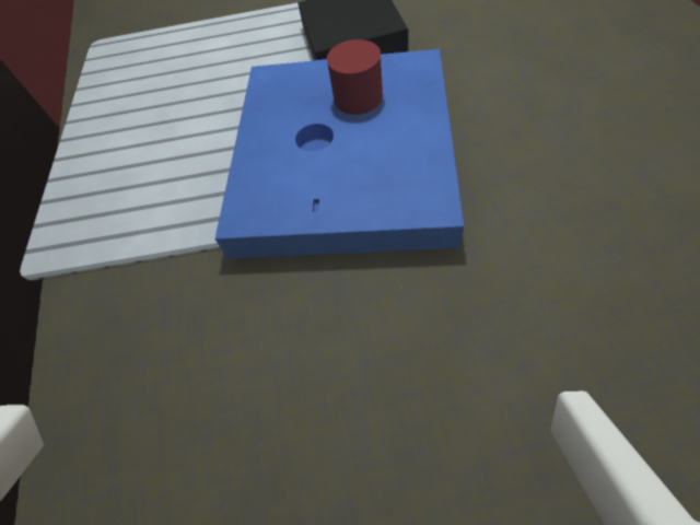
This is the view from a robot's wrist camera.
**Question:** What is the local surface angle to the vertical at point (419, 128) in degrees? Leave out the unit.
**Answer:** 90

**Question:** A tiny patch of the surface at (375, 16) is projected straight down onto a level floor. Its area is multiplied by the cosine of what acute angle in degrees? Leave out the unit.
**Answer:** 0

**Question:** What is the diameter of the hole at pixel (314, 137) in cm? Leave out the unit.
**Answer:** 3.4

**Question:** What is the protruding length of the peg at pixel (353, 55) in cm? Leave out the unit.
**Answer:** 4.2

